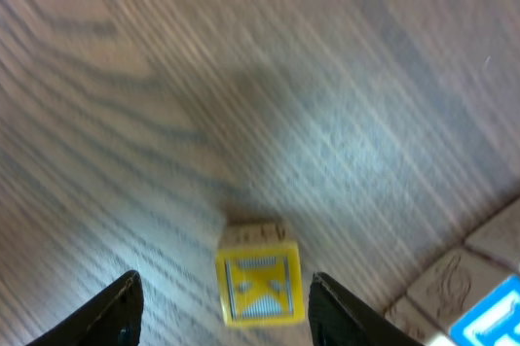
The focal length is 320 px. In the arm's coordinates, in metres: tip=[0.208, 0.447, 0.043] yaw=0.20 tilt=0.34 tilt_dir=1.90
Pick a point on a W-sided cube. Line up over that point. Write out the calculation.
W-sided cube: at (258, 261)
Going straight down, the gripper lands at: (226, 263)
Gap right in the picture ≈ 0.011 m
Gap up in the picture ≈ 0.001 m
Picture right, in the arm's axes = (cos(yaw), sin(yaw)) = (cos(0.20), sin(0.20)) = (0.980, 0.199)
Picture up, in the arm's axes = (-sin(yaw), cos(yaw)) = (-0.199, 0.980)
Move = gap right × picture right + gap up × picture up = 0.011 × (0.980, 0.199) + 0.001 × (-0.199, 0.980) = (0.011, 0.003) m
New position = tip + move = (0.208, 0.447) + (0.011, 0.003) = (0.219, 0.450) m
Distance to move = √(0.011² + 0.003²) = 0.011 m
Already lined up (within 0.02 m)? 0.011 < 0.02, so yes
